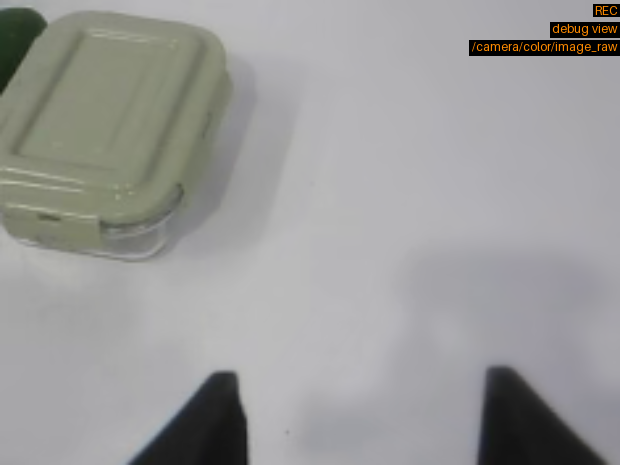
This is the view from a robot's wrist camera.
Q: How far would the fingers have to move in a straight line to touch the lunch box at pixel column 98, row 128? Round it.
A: About 12 inches.
